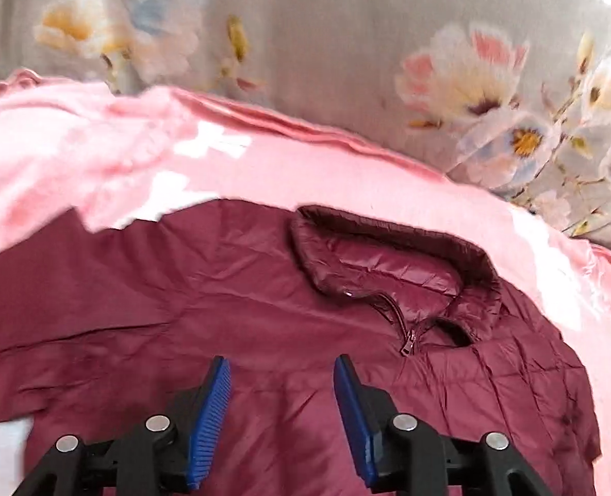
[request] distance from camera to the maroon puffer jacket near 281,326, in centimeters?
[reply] ~23.1 cm
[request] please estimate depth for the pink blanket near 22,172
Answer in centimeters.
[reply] ~23.6 cm
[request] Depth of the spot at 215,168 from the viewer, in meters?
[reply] ~0.371 m
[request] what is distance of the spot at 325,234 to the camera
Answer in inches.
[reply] ~12.7 in
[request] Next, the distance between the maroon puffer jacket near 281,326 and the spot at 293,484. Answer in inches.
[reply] ~4.6 in
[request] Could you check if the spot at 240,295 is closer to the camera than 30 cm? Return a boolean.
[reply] True
